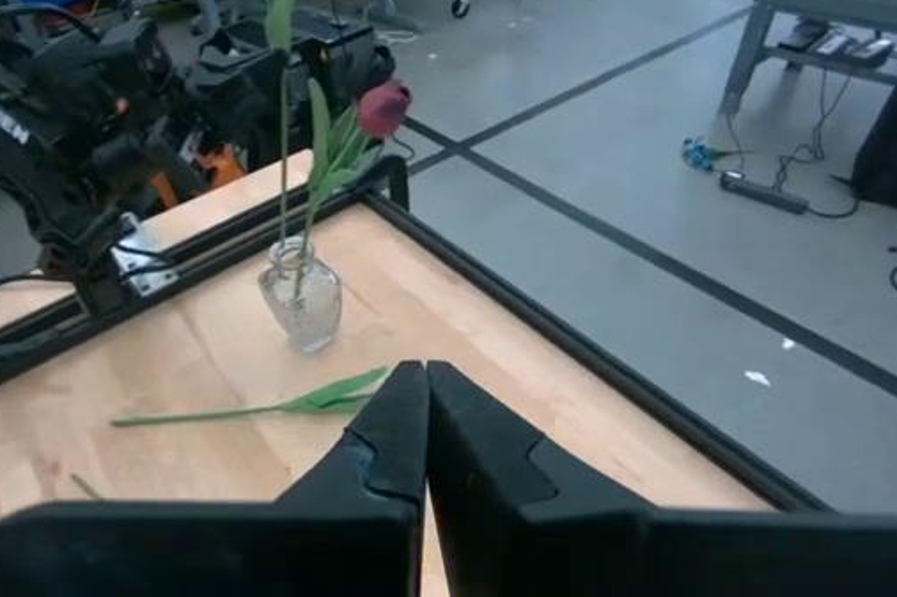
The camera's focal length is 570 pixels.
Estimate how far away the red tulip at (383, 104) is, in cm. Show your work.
Real span ~ 4.1 cm
Opposite edges: (370, 133), (396, 80)
Span in the image = sqrt((396 - 370)**2 + (133 - 80)**2) = 59 px
Distance = focal length * real span / span in the image = 570 * 4.1 / 59 = 39.6 cm
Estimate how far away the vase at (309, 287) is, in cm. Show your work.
Real span ~ 7.5 cm
Opposite edges: (273, 311), (334, 272)
Span in the image = sqrt((334 - 273)**2 + (311 - 272)**2) = 72 px
Distance = focal length * real span / span in the image = 570 * 7.5 / 72 = 59.4 cm
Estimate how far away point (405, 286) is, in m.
0.705
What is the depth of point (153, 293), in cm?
70.9
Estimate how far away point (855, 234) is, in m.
1.911
